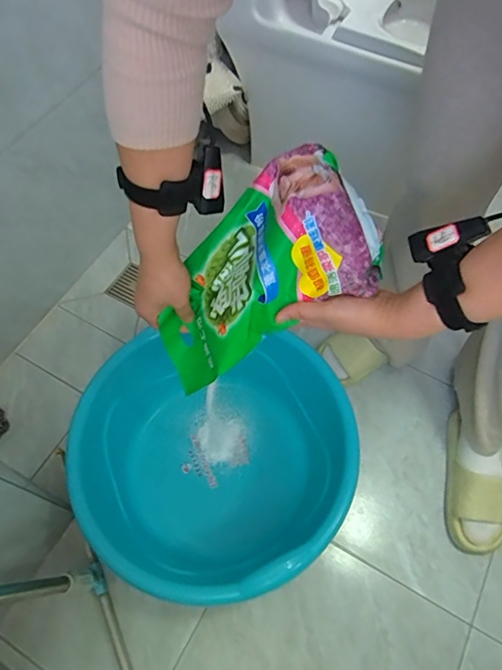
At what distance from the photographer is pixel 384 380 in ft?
3.291

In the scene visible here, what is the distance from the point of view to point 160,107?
0.378 metres

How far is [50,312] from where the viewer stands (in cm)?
105.7

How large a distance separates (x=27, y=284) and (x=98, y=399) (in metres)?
0.335

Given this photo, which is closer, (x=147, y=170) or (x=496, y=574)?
(x=147, y=170)

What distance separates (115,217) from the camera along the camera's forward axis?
1109mm

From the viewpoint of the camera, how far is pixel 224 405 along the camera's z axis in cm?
95.9

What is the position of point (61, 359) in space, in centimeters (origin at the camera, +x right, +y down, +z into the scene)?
(-41.5, 5.3, 103.0)

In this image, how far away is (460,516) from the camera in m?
0.843

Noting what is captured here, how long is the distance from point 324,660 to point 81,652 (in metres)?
0.399

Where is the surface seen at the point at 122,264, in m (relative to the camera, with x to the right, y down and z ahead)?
(-0.313, -0.172, 1.146)

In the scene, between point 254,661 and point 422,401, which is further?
point 422,401

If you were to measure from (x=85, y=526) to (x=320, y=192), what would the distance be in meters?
0.598

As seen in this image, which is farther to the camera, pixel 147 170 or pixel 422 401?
pixel 422 401

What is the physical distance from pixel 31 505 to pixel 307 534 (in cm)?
40.6

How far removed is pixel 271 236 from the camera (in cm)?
49.5

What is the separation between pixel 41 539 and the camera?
779 mm

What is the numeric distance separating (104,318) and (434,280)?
81.8 centimetres

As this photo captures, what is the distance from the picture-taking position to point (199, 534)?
2.771 feet

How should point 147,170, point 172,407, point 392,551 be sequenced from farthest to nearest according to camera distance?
point 172,407 > point 392,551 > point 147,170

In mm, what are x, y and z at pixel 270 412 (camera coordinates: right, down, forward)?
(39, 156, 953)

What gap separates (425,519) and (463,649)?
203 mm

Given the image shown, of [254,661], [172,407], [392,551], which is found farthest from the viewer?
[172,407]
